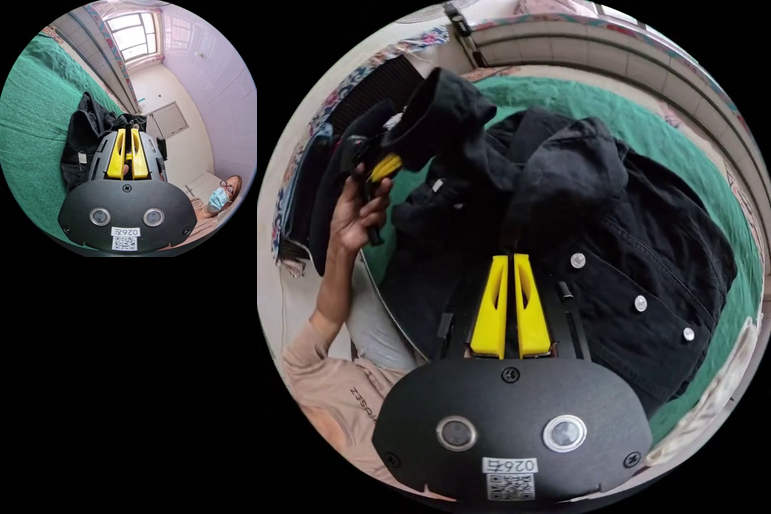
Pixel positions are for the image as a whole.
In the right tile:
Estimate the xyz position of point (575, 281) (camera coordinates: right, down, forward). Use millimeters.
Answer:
(68, 25, 164)

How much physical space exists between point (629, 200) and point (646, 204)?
0.025 m

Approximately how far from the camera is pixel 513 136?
199 millimetres

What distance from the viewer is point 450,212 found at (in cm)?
19.7

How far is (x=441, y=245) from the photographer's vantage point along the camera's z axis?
0.190 m

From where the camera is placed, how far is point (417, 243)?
200 millimetres

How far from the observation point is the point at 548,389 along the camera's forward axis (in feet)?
0.128

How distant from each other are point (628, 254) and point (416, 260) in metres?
0.282

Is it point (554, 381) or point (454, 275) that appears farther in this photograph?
point (454, 275)

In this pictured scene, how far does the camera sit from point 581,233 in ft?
0.554

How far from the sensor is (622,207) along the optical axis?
0.511 feet

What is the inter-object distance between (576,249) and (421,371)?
6.95 inches

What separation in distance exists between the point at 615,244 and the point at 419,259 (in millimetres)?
262

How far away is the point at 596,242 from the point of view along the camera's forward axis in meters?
0.163

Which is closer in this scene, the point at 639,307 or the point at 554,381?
the point at 554,381

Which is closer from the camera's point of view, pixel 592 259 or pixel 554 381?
pixel 554 381

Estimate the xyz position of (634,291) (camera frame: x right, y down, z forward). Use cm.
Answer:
(13.5, 3.6, 13.7)
